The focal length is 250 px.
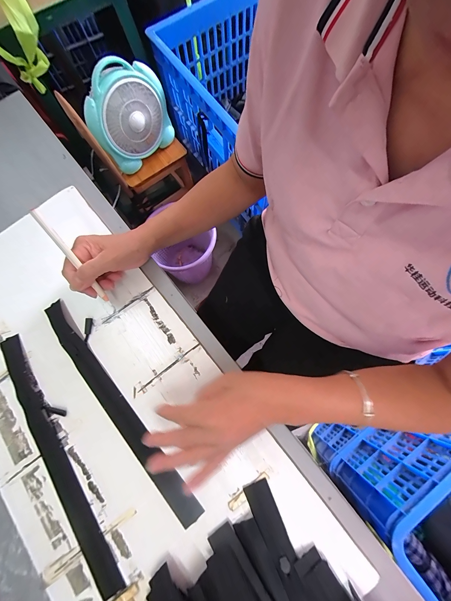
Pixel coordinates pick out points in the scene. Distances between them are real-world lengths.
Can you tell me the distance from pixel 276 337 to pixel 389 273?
31.5 cm

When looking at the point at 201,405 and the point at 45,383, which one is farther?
the point at 45,383

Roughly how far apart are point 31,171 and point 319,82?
768 mm

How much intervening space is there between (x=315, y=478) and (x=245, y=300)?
0.328 m

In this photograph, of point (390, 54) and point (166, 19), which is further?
point (166, 19)

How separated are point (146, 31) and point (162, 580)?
1.210 meters

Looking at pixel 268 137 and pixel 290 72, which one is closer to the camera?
pixel 290 72

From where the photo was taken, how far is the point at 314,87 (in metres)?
0.205

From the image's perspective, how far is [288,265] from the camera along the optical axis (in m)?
0.410

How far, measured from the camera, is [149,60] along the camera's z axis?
0.790 m

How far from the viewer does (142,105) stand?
0.702 metres

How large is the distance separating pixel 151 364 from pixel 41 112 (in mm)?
986

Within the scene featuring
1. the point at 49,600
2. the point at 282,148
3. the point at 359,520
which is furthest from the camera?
the point at 359,520

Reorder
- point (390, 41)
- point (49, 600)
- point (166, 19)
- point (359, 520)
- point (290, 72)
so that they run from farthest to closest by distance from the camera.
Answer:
point (166, 19) > point (359, 520) > point (49, 600) > point (290, 72) > point (390, 41)

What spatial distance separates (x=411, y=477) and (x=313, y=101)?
2.158 feet

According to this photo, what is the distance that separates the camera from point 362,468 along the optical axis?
0.611 metres

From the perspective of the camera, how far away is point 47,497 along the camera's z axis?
12.61 inches

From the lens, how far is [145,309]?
0.377 m

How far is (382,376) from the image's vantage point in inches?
11.80

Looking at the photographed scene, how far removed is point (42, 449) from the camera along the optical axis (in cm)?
33.5

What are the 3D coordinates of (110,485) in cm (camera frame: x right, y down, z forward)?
(-14.6, 23.6, 32.1)

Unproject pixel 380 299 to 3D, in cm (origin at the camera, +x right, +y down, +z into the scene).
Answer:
(15.8, -0.2, 25.5)

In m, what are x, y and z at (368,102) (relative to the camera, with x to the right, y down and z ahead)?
(0.094, -0.130, 0.165)
